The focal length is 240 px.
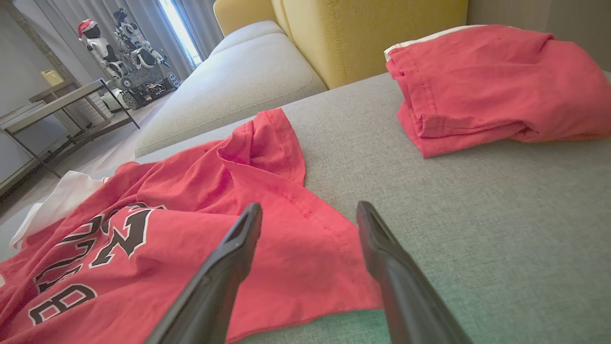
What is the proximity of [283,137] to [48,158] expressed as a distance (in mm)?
2986

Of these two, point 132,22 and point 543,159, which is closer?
point 543,159

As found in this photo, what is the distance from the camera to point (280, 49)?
0.883m

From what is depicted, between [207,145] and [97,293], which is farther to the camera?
[207,145]

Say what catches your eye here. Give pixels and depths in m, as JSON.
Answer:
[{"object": "yellow backrest", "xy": [363, 33], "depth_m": 0.472}]

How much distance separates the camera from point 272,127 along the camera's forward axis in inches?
8.86

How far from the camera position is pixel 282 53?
822 mm

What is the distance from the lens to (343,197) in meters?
0.193

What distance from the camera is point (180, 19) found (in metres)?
2.924

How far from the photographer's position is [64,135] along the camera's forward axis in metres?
2.251

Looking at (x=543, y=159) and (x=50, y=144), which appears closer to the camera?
(x=543, y=159)

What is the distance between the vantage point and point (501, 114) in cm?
16.8

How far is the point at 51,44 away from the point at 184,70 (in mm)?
1420

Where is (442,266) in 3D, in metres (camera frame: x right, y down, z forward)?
(0.081, 0.045, 0.139)

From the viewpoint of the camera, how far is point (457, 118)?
0.600 ft

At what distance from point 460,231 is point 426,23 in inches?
20.09

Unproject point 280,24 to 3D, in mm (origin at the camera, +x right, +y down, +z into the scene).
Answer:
(-189, -1253, 1745)

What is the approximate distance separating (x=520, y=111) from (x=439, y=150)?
0.057 m
